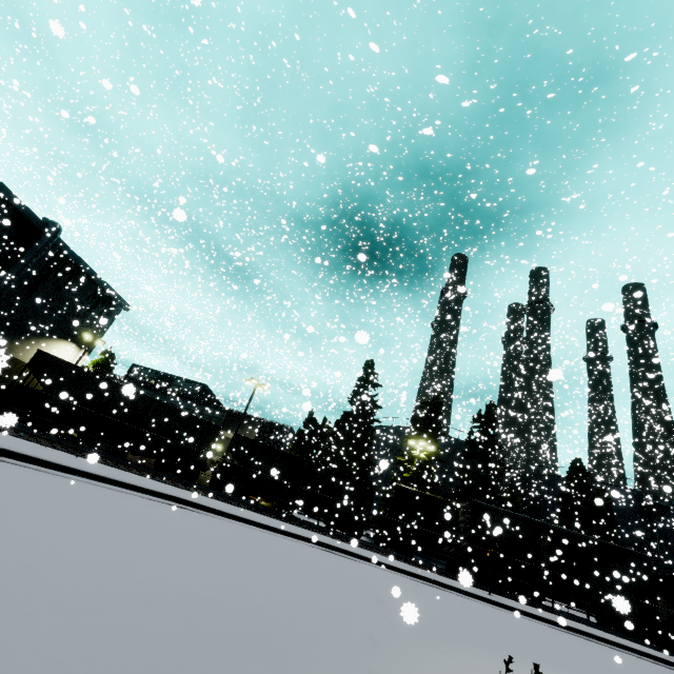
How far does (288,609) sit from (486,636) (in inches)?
232

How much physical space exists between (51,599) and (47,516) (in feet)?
10.1

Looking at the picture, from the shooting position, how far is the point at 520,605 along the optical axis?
18109 mm

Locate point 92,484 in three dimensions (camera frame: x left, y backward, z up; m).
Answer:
(6.95, -9.57, -4.20)

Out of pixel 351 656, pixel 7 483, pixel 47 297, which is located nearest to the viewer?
pixel 351 656

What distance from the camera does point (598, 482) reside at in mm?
38656

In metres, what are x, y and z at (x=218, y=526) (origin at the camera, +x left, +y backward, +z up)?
(3.60, -10.25, -5.75)

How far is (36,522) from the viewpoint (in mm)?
4352

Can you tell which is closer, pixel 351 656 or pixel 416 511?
pixel 351 656

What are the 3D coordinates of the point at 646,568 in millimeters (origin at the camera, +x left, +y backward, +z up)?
(-19476, -21234, -14565)

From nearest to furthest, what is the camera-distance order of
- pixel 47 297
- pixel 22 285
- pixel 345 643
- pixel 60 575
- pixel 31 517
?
pixel 60 575, pixel 345 643, pixel 31 517, pixel 22 285, pixel 47 297

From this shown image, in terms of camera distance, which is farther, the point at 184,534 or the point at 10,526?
the point at 184,534

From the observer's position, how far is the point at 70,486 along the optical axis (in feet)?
26.7

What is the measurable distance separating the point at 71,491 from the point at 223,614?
6.21 m

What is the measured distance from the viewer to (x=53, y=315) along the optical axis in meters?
33.6

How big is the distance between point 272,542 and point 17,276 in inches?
1275

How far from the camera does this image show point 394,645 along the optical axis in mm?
4504

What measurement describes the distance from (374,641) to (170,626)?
2.79m

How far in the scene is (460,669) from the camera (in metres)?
4.49

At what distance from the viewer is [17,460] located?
870cm

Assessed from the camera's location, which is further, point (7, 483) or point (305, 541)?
point (305, 541)

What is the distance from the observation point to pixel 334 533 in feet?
72.0

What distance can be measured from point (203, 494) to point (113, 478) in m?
10.5
